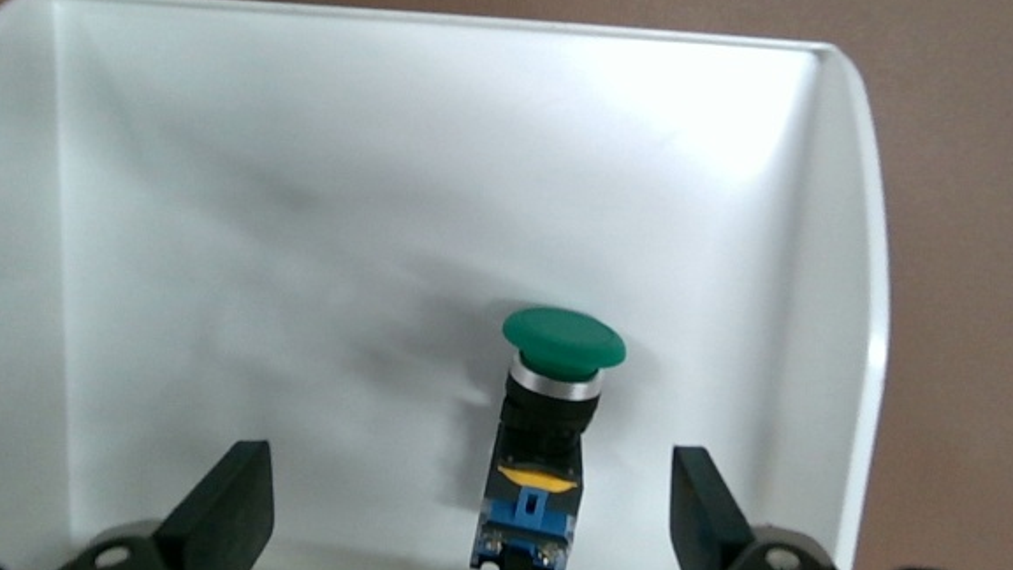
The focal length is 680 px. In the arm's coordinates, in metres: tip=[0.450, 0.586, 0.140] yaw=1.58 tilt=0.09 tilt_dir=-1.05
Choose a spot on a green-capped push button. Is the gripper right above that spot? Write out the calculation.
Green-capped push button: pixel (567, 345)
Spot straight below the gripper: (506, 353)
Error right in the picture ≈ 0.021 m
Error up in the picture ≈ 0.011 m
Picture right, in the arm's axes = (cos(yaw), sin(yaw)) = (cos(1.58), sin(1.58)) = (-0.009, 1.000)
Picture up, in the arm's axes = (-sin(yaw), cos(yaw)) = (-1.000, -0.009)
Move = error right × picture right + error up × picture up = 0.021 × (-0.009, 1.000) + 0.011 × (-1.000, -0.009) = (-0.011, 0.021) m
Goal = tip + move = (0.450, 0.586) + (-0.011, 0.021) = (0.439, 0.607) m
Length of the move = √((-0.011)² + 0.021²) = 0.024 m
Lined up (within 0.02 m)? 0.024 ≥ 0.02, so no
